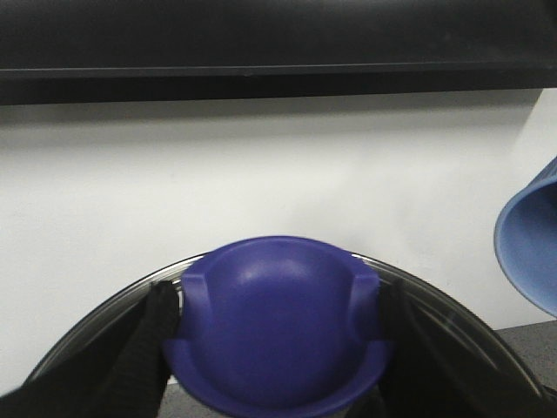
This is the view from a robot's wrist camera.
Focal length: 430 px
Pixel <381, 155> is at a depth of 42.1cm.
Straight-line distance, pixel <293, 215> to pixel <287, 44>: 16.8cm.
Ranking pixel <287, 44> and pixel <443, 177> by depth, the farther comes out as pixel <443, 177>.
